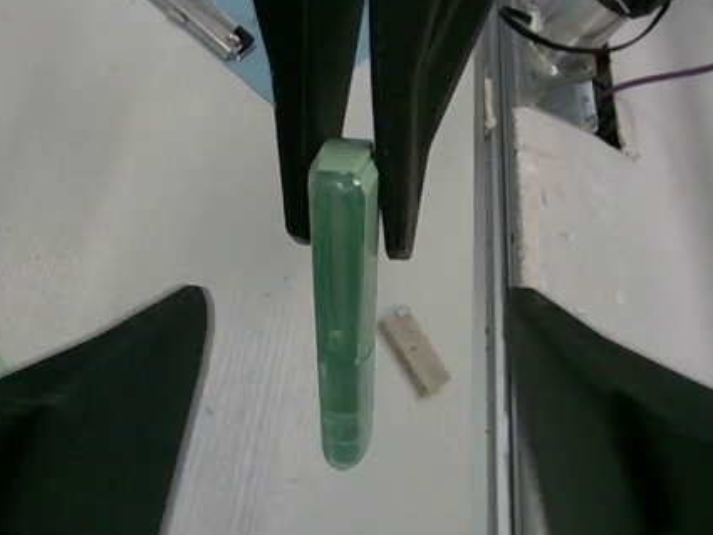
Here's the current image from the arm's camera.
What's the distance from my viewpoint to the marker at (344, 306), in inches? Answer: About 5.6 in.
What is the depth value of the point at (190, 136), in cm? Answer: Somewhere near 41.1 cm.
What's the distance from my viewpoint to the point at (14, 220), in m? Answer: 0.345 m or so.
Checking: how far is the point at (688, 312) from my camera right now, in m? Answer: I'd estimate 0.548 m.
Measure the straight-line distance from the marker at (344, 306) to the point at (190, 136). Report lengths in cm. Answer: The distance is about 30.2 cm.
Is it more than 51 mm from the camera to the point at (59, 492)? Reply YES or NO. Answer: YES
